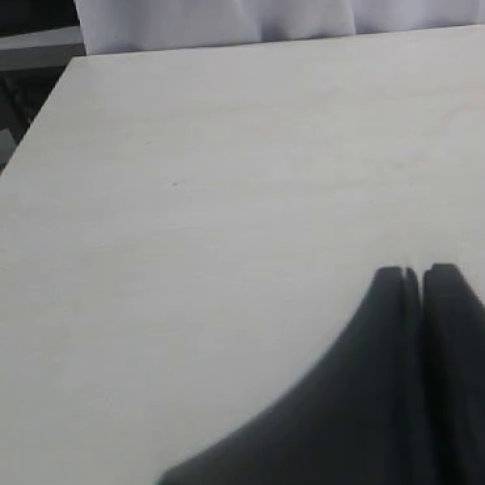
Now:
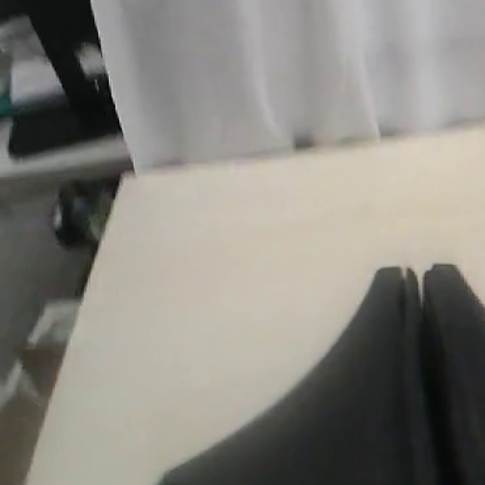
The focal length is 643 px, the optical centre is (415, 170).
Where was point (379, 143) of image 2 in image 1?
[355, 37]
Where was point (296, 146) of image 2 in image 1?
[264, 39]
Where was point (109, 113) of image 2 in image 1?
[65, 10]
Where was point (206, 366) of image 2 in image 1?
[146, 216]
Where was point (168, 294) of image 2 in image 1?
[110, 156]
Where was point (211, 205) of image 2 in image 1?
[168, 85]
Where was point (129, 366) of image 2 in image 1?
[57, 215]
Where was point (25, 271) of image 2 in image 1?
out of view
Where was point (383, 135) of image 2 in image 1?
[359, 32]
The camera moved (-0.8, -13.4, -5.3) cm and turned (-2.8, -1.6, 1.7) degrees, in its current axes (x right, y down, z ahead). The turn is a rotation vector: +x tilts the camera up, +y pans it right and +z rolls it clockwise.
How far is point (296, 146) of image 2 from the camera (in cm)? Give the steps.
In image 1: (264, 39)
Lens distortion: small
Corrected for the turn = (264, 39) rotated by (2.8, 1.6, -1.7) degrees = (277, 11)
Disparity in y = 11 - 146 = -135 px
Pixels from centre = 11 - 170 = -159 px
Depth = (focal length × move down - pixels from centre × move ahead) / disparity = (643 × (-13.4) - (-159) × (-5.3)) / (-135) = (-8616.2 - 842.7) / (-135) = -9458.9 / (-135) = 70.1 cm
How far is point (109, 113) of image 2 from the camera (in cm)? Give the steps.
In image 1: (65, 10)
Lens distortion: small
Corrected for the turn = (65, 10) rotated by (2.8, 1.6, -1.7) degrees = (79, -11)
Disparity in y = -11 - 113 = -124 px
Pixels from centre = -11 - 170 = -181 px
Depth = (focal length × move down - pixels from centre × move ahead) / disparity = (643 × (-13.4) - (-181) × (-5.3)) / (-124) = (-8616.2 - 959.3) / (-124) = -9575.5 / (-124) = 77.2 cm
